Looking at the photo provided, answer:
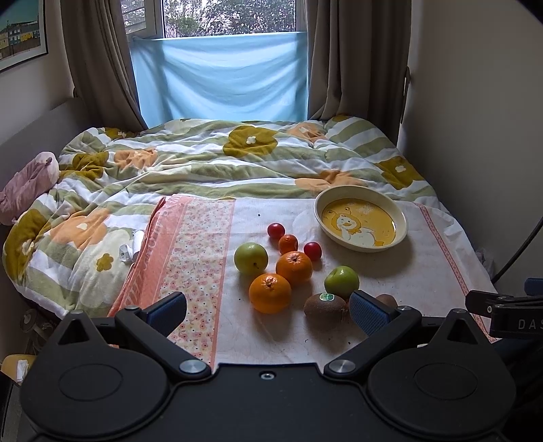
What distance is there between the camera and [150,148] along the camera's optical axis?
1144mm

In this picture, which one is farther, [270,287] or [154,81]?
[154,81]

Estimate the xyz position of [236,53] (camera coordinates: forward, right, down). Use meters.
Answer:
(1.288, -0.200, -1.145)

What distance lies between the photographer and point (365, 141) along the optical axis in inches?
45.30

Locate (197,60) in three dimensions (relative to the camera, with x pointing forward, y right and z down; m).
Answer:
(1.293, -0.449, -1.126)

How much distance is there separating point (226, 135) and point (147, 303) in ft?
3.33

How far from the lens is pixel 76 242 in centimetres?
69.3

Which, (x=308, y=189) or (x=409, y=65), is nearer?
(x=308, y=189)

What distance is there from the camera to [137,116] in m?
1.40

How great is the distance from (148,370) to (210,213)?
50.2 cm

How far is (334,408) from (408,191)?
1.01 m

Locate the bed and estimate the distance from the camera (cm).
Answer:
(204, 160), 107.9 cm

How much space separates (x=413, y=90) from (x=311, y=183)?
1007 mm

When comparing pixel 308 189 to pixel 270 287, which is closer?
pixel 270 287

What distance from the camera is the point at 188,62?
129.8cm

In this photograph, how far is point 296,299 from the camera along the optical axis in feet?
1.27

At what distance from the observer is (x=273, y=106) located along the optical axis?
1.54m

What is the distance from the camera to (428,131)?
1.10 m
